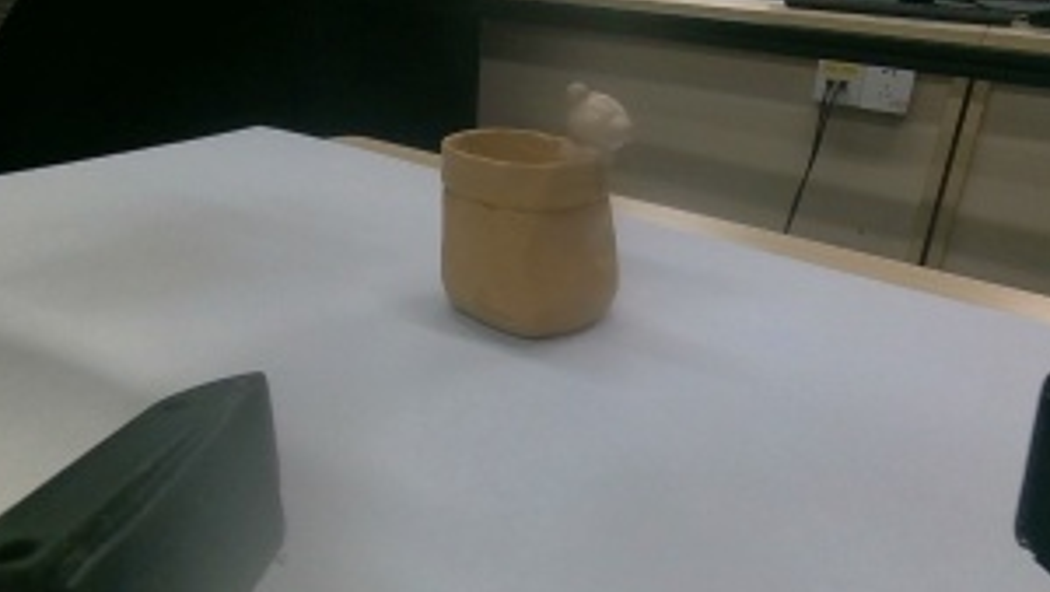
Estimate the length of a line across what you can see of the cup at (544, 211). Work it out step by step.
Real size ≈ 7.5 cm
Opposite edges: (442, 211), (610, 211)
Size in the image = 610 − 442 = 168 px
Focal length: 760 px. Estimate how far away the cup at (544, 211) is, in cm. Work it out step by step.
Distance from the camera = focal length × real size ÷ size in the image = 760 × 7.5 ÷ 168 = 33.9 cm
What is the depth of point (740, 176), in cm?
155.5
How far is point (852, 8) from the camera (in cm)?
147.3
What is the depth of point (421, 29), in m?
1.328
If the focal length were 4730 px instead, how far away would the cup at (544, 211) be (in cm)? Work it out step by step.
Distance from the camera = focal length × real size ÷ size in the image = 4730 × 7.5 ÷ 168 = 211.2 cm
